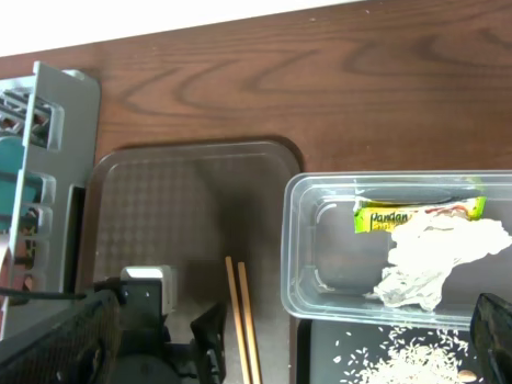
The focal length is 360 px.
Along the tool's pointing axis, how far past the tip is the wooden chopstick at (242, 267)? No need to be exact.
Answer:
The wooden chopstick at (242, 267): 287 millimetres.
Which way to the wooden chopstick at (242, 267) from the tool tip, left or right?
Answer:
I'm going with left.
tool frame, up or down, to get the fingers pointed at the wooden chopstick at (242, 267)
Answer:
It's down.
